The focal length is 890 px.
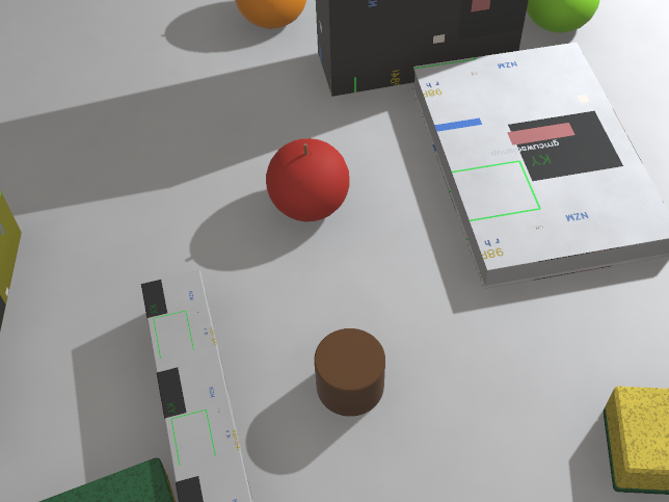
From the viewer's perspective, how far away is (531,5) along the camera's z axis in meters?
0.767

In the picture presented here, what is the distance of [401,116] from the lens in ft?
2.413

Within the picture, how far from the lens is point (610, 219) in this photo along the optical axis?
0.638 metres

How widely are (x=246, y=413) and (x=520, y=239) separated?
0.743 ft

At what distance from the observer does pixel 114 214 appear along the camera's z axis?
681mm

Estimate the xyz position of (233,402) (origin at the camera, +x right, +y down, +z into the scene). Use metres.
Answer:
(-0.067, 0.100, 0.586)

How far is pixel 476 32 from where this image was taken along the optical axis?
72.8 cm

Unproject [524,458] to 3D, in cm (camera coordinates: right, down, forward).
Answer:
(11.9, 13.1, 55.9)

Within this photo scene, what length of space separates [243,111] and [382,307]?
0.224 meters

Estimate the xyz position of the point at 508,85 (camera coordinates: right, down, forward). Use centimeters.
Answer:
(14.2, -13.5, 72.1)

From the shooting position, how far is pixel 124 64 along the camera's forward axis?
78.0cm

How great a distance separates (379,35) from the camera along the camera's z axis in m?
0.708

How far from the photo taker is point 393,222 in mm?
671

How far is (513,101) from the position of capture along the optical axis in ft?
2.329

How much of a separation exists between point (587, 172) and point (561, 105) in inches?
2.80
